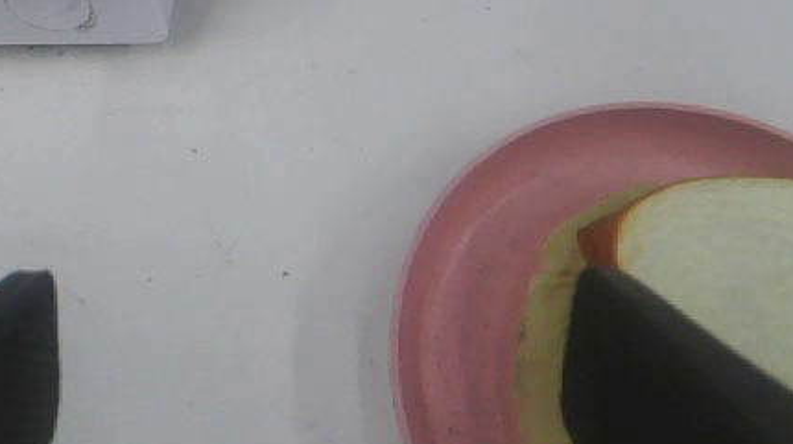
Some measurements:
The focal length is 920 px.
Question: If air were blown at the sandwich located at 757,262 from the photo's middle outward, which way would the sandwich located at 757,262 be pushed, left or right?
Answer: right

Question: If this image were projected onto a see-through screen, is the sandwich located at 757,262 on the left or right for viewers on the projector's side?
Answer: right

